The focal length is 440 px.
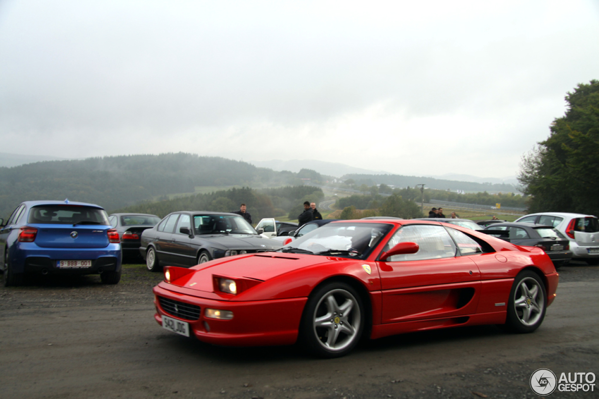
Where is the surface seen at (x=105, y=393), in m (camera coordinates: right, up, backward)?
(-1.26, -1.27, -2.86)

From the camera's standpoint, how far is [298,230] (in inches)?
477

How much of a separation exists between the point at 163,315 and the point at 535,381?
305cm

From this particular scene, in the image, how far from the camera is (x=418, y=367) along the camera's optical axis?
350 cm

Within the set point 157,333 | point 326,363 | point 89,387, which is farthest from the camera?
point 157,333

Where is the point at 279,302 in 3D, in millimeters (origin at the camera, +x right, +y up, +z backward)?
(-159, -803, -3430)

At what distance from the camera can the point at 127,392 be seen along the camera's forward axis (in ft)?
9.43

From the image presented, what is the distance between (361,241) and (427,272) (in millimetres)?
676

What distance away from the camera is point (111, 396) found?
281 cm

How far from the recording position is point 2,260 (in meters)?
8.21

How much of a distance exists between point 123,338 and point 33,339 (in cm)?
83

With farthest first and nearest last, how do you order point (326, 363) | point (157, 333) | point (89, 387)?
point (157, 333) → point (326, 363) → point (89, 387)

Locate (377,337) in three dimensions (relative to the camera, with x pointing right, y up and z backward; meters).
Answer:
(0.68, -1.21, -3.86)

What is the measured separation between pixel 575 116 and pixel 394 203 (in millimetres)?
17787

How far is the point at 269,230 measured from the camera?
68.4ft

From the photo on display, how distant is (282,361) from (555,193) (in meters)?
35.5

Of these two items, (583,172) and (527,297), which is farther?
(583,172)

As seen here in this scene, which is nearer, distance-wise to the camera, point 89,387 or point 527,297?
point 89,387

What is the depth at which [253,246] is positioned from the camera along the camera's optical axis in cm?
864

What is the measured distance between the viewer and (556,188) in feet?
92.8

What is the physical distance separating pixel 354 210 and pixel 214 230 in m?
36.1

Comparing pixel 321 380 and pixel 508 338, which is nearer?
pixel 321 380

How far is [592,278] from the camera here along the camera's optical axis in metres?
10.2
